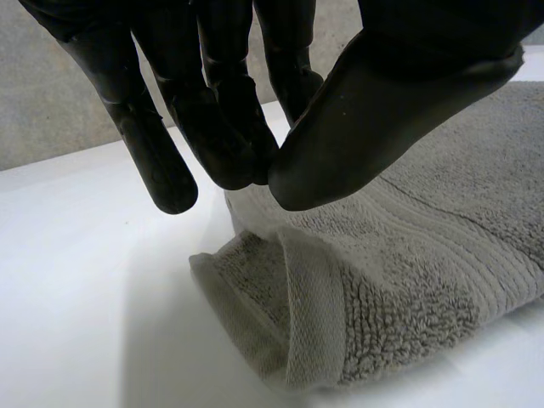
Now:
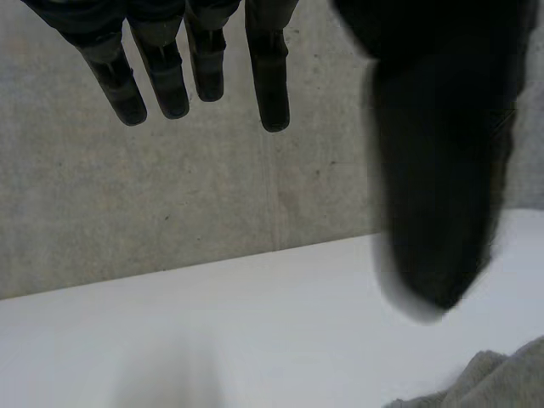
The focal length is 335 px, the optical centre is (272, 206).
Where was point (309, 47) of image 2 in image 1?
out of view
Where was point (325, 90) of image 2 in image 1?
out of view
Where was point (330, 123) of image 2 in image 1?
out of view
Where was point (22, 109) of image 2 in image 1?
out of view
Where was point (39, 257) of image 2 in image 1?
[6, 130]
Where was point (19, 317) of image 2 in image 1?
[4, 184]
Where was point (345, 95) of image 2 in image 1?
out of view
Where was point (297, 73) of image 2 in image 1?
out of view
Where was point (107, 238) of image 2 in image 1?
[73, 104]
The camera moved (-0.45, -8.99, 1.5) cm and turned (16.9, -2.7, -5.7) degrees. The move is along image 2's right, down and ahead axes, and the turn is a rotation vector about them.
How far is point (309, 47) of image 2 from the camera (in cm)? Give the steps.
In image 1: out of view, so can't triangulate
Estimated depth ≈ 64.4 cm
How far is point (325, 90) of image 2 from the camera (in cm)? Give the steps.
In image 1: out of view, so can't triangulate
Estimated depth ≈ 66.7 cm
